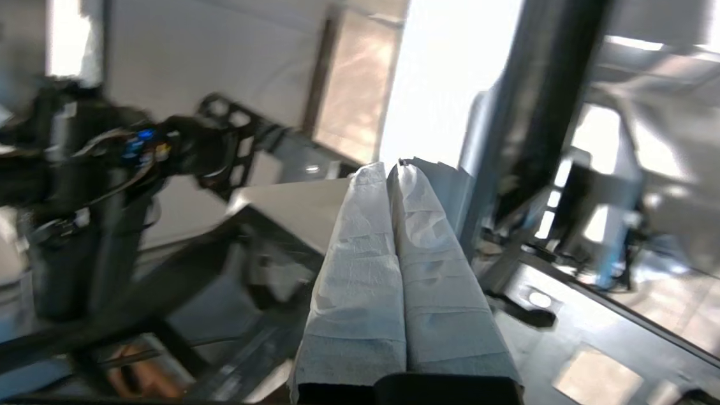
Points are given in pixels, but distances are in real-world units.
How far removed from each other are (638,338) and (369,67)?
1128mm

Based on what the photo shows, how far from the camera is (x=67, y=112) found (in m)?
0.378

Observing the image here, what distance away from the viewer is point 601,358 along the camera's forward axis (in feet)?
1.321

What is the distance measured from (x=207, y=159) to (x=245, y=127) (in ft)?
0.234

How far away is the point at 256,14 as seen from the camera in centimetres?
109.3

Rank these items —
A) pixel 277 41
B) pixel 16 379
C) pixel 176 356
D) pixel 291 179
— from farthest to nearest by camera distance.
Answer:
1. pixel 277 41
2. pixel 291 179
3. pixel 176 356
4. pixel 16 379

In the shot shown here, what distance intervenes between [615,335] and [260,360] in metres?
0.344

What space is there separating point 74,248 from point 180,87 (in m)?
0.658

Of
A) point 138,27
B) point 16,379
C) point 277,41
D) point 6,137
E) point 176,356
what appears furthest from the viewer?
point 277,41

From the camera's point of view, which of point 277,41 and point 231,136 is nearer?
point 231,136

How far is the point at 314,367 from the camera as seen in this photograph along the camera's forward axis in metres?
0.075

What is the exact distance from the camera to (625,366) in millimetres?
394

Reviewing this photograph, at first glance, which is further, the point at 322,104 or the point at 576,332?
the point at 322,104

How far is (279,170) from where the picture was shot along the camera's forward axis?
58.5 centimetres

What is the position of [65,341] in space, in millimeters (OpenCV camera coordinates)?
(-156, 74, 213)

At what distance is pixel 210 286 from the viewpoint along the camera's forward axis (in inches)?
11.00

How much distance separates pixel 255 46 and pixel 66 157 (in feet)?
2.744

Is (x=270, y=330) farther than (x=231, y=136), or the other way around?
(x=231, y=136)

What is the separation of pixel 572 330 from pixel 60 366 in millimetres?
417

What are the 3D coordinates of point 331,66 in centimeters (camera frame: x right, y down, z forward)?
(-9.9, -46.5, 140.9)

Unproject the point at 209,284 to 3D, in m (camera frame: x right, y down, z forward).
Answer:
(-0.103, 0.056, 0.279)

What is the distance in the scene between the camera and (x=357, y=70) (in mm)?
1365

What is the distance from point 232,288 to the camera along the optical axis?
11.06 inches
